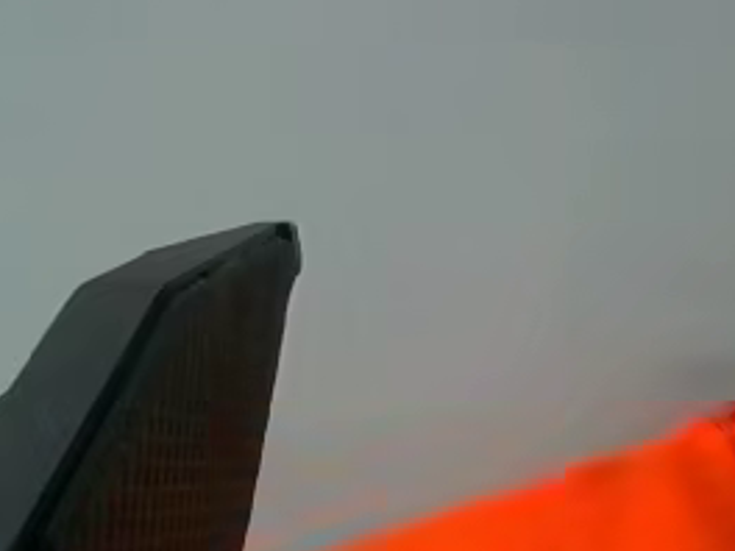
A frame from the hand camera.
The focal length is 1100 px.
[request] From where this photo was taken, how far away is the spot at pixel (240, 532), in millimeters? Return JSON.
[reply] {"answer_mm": 92}
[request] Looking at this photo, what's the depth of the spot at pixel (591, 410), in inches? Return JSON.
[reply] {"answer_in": 6.1}
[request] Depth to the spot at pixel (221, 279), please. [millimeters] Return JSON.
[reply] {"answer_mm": 87}
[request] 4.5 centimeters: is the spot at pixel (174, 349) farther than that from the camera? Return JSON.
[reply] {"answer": true}
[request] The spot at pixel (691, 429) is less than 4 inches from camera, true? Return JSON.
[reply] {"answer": false}
